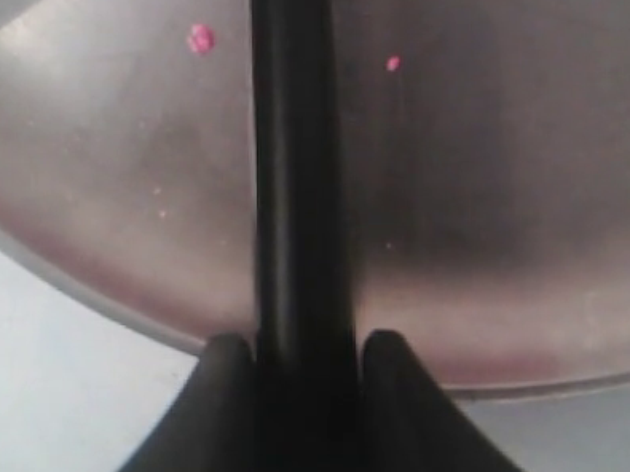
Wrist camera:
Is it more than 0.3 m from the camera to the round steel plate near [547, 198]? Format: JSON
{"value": false}

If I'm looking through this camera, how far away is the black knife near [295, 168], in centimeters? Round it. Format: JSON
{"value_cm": 12}

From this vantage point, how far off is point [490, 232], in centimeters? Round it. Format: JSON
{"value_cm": 14}

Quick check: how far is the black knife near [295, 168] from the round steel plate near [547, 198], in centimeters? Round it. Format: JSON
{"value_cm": 5}

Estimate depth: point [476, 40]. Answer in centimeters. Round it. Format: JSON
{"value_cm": 14}

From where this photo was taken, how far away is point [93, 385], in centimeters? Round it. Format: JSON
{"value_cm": 17}

